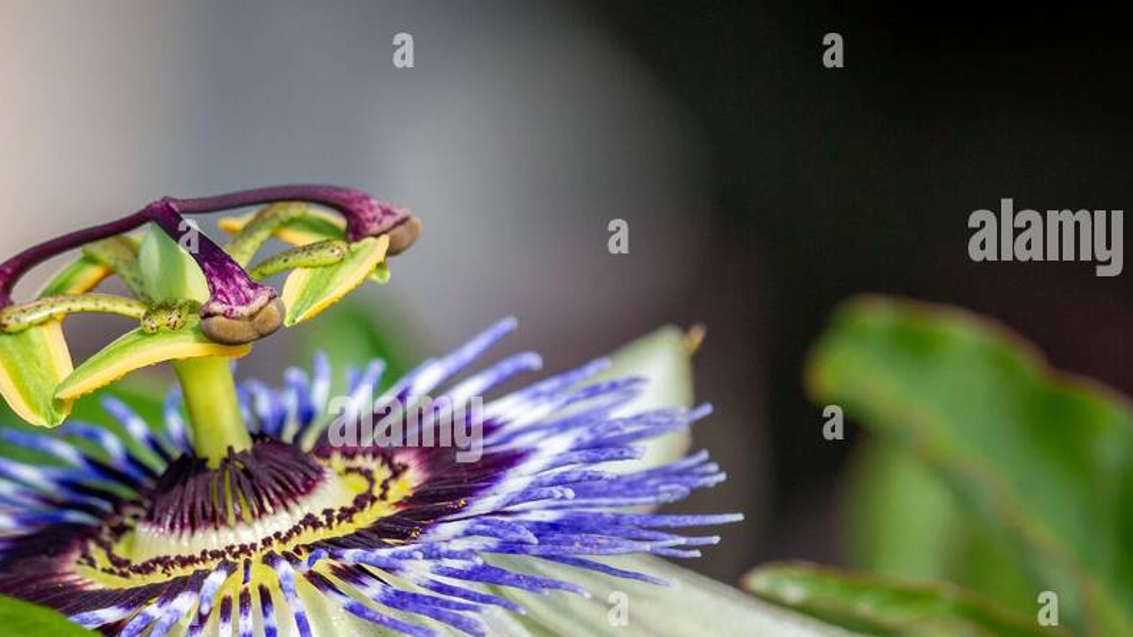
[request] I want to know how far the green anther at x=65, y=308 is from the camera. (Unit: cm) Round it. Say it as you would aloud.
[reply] Seventeen centimetres
